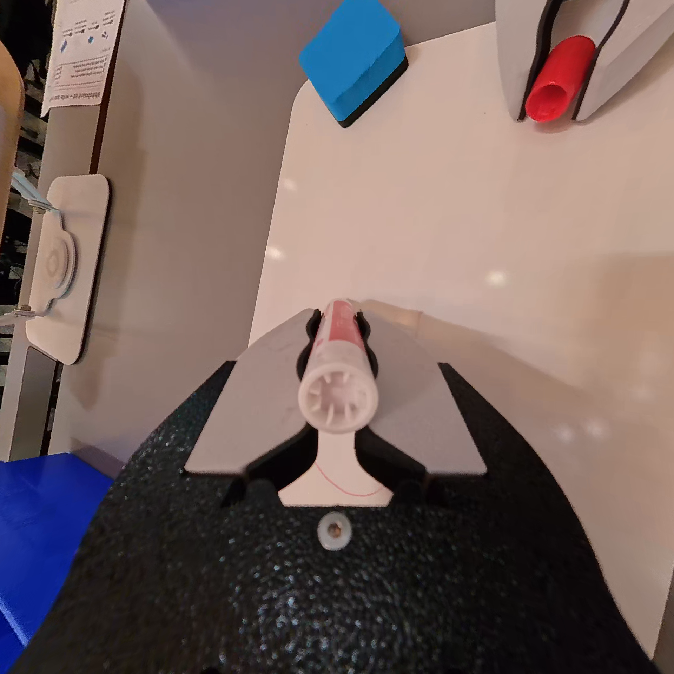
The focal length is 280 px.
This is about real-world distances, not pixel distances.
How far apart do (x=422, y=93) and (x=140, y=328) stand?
11.86 inches

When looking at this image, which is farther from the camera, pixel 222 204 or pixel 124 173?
pixel 124 173

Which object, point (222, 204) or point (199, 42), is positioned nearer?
point (222, 204)

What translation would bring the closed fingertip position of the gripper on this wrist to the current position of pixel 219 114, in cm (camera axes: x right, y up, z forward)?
(-10.0, 18.1, 10.0)

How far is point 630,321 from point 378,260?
117 mm

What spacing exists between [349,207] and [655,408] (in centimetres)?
17.6

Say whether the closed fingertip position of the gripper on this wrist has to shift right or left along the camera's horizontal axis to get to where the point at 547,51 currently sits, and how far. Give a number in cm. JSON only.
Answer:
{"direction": "right", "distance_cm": 8.8}

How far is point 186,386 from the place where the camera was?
24.4 cm

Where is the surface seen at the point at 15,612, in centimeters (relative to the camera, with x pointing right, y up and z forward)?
(-15.9, -13.7, 14.0)

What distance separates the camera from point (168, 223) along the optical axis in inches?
10.57

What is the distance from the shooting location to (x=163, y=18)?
29.2 cm

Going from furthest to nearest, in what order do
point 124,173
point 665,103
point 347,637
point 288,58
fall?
point 124,173 > point 288,58 > point 665,103 > point 347,637

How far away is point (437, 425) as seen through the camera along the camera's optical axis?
0.237 feet

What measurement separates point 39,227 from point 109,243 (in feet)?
0.66

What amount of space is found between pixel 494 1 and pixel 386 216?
0.12m

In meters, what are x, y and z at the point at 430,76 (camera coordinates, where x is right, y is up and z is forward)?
(0.053, 0.148, 0.160)

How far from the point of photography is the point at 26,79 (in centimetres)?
158.5

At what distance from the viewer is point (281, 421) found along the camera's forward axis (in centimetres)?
7.3

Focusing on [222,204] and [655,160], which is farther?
[222,204]

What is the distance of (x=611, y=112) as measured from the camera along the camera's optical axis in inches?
4.85

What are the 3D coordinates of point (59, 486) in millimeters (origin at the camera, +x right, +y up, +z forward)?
(-254, -136, 258)

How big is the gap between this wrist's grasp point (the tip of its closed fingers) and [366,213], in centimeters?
7.5

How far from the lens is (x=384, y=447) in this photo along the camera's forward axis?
0.07 metres

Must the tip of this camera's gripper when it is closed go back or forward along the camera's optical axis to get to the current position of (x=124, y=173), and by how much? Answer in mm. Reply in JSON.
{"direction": "forward", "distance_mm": 168}

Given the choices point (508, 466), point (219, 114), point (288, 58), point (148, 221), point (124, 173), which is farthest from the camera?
point (124, 173)

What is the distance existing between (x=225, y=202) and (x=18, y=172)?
206 mm

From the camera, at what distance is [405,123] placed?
16.6 centimetres
